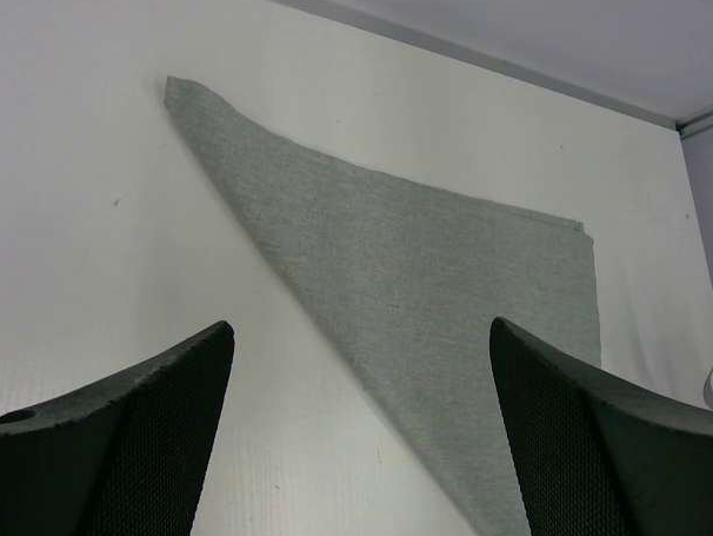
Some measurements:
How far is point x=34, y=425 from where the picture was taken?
7 cm
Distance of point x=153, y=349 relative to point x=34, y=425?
26 cm
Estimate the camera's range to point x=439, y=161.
47 cm
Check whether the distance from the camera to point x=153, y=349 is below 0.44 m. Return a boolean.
true
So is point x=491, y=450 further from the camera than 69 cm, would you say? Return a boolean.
false
